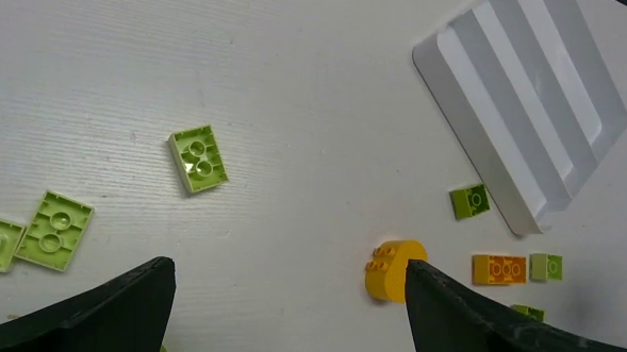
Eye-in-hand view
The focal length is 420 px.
Which way, left or right, should the lime green lego @ (51, 238) be dragged across the image to reach the lime green brick @ (471, 201)?
Answer: right
Tell me: is the lime green brick @ (471, 201) closer to or farther from the camera than the lime green lego @ (51, 238)?
Answer: farther
